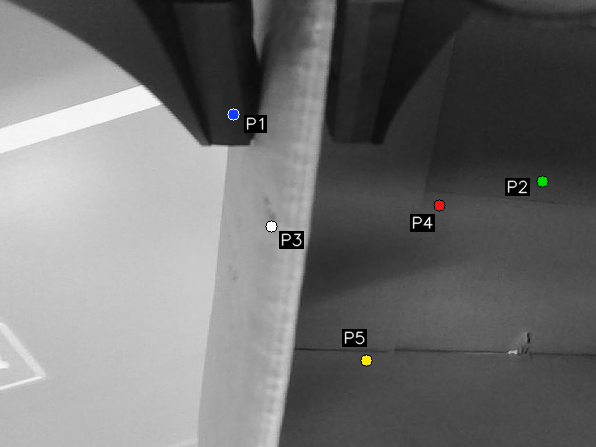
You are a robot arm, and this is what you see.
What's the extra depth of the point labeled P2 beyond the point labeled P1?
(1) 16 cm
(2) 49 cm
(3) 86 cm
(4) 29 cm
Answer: (4)
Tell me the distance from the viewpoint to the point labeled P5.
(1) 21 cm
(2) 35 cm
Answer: (2)
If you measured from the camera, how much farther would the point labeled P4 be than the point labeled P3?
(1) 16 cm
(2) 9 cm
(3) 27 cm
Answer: (3)
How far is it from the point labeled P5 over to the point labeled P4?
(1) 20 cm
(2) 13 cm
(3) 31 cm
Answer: (2)
